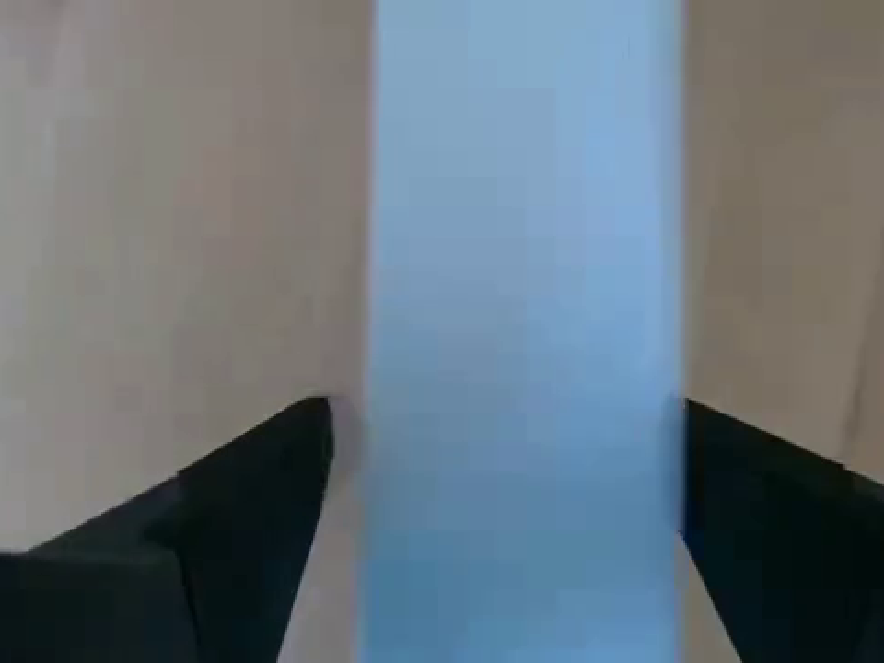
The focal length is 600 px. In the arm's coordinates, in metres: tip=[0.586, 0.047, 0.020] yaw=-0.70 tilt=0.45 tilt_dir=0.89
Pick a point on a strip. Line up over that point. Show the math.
Strip: pixel (522, 293)
Where the gripper would land: (491, 435)
Gap right in the image ≈ 0.004 m
Gap up in the image ≈ 0.024 m
Image right, in the arm's axes = (cos(yaw), sin(yaw)) = (cos(-0.70), sin(-0.70)) = (0.765, -0.644)
Image up, in the arm's axes = (-sin(yaw), cos(yaw)) = (0.644, 0.765)
Move = gap right × image right + gap up × image up = 0.004 × (0.765, -0.644) + 0.024 × (0.644, 0.765) = (0.019, 0.016) m
New position = tip + move = (0.586, 0.047) + (0.019, 0.016) = (0.605, 0.063) m
Distance to move = √(0.019² + 0.016²) = 0.025 m
Lined up already (within 0.02 m)? 0.025 ≥ 0.02, so no
